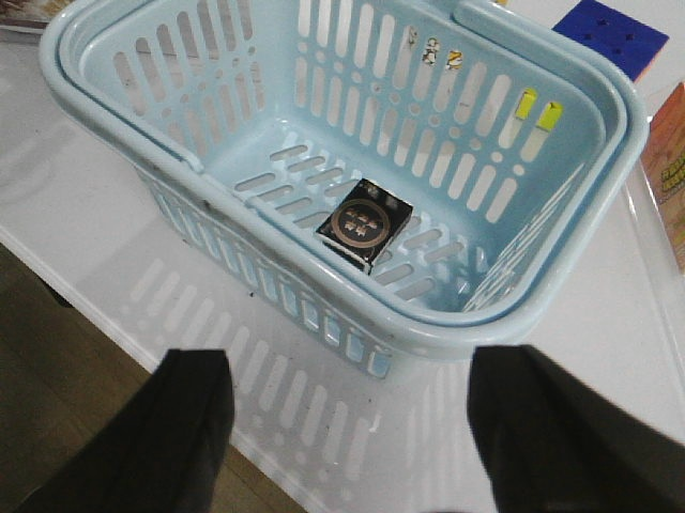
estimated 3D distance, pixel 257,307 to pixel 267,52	0.217m.
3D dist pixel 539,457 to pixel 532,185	0.337m.
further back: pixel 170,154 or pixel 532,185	Pixel 532,185.
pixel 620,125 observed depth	0.299m.
